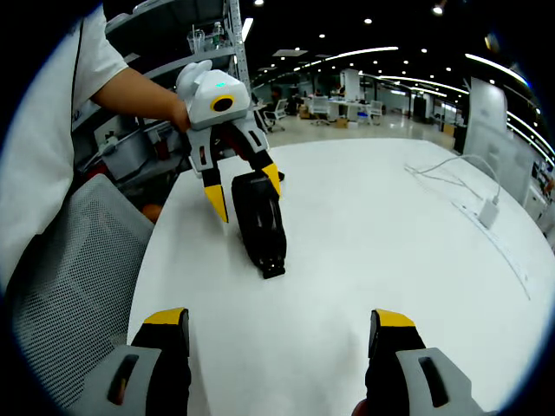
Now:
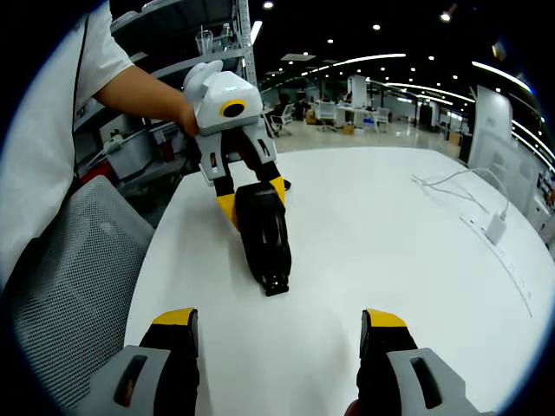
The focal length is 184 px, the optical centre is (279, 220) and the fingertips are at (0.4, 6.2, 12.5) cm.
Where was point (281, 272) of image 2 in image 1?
[277, 255]
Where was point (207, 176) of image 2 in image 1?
[196, 168]
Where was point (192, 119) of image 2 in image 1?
[185, 115]
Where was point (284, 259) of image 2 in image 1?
[280, 242]
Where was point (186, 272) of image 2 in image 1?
[185, 265]
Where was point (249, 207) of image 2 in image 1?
[244, 194]
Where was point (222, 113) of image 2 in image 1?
[212, 107]
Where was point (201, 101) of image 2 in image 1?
[192, 98]
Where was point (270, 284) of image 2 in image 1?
[267, 266]
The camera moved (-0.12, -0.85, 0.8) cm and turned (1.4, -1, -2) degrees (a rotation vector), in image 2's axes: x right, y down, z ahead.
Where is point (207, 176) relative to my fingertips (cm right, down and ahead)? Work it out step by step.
In image 1: (196, 168)
Lens distortion: small
Without the rotation = (196, 168) rotated by (-1.4, 1, 2) degrees = (202, 170)
Shift in y = 170 - 176 = -6 px, too small to triangulate
Depth by eye ≈ 20.3 cm
Right of the camera ≈ -8.5 cm
Down from the camera ≈ -5.3 cm
Offset = (right, down, depth) - fingertips = (-8.5, -5.3, 20.3) - (0.4, 6.2, 12.5) = (-8.9, -11.5, 7.8) cm
Would closing now pinch that exact spot? no
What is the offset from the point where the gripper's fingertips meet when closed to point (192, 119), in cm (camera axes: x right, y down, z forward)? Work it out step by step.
In image 1: (185, 115)
Lens distortion: too large to triangulate
Depth by eye ≈ 19.7 cm
Right of the camera ≈ -11.4 cm
Down from the camera ≈ -13.4 cm
Offset = (right, down, depth) - fingertips = (-11.4, -13.4, 19.7) - (0.4, 6.2, 12.5) = (-11.8, -19.6, 7.2) cm
Would closing now pinch that exact spot? no
